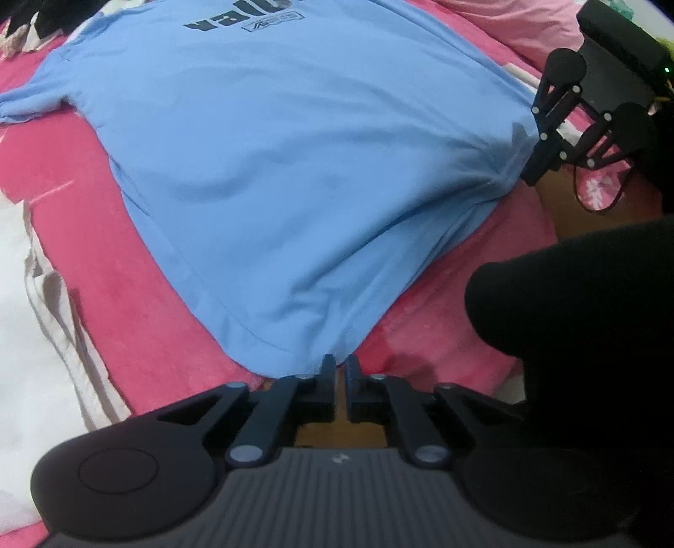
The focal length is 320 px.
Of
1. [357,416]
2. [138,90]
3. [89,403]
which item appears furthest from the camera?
[138,90]

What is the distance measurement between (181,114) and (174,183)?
0.214 feet

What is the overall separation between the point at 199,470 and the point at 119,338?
182 millimetres

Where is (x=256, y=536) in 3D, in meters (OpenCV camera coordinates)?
(-0.014, 0.040, 0.038)

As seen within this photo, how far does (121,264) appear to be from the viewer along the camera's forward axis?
7.60 inches

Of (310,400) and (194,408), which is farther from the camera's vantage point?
(310,400)

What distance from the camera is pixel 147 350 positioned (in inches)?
7.17

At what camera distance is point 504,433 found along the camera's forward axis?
0.203 ft

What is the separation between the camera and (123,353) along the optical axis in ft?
0.584

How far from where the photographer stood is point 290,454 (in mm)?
60

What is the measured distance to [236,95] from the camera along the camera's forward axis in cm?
19.8

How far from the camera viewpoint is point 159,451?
54mm

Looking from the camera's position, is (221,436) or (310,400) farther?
(310,400)

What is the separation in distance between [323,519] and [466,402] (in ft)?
0.184

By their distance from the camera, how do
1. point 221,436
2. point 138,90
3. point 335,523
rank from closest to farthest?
point 335,523, point 221,436, point 138,90

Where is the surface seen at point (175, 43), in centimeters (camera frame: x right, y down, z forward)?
(-17.2, -25.4, 21.3)

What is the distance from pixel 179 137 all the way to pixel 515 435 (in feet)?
0.808

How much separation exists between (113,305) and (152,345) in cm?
4.6

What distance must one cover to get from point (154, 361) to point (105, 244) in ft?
0.345

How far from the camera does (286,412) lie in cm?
7.9

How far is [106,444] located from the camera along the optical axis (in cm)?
5.0

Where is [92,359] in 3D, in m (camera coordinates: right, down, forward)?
(-0.181, 0.051, 0.169)
